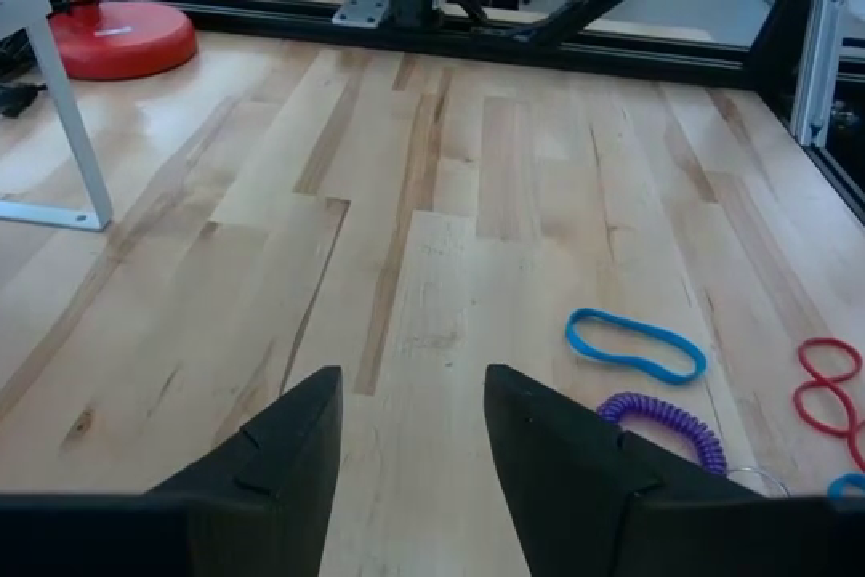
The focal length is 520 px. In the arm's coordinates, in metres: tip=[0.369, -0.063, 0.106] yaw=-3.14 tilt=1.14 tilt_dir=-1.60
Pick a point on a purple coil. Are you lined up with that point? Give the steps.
Purple coil: pixel (627, 403)
Where the gripper would land if lowered vertically: (380, 573)
Error right in the image ≈ 0.120 m
Error up in the image ≈ 0.075 m
Image right, in the arm's axes = (cos(yaw), sin(yaw)) = (cos(-3.14), sin(-3.14)) = (-1.000, -0.002)
Image up, in the arm's axes = (-sin(yaw), cos(yaw)) = (0.002, -1.000)
Move = error right * image right + error up * image up = 0.120 * (-1.000, -0.002) + 0.075 * (0.002, -1.000) = (-0.120, -0.075) m
Goal = tip + move = (0.369, -0.063) + (-0.120, -0.075) = (0.249, -0.138) m
Length of the move = sqrt((-0.120)^2 + (-0.075)^2) = 0.142 m
Lined up (within 0.02 m)? 0.142 >= 0.02, so no
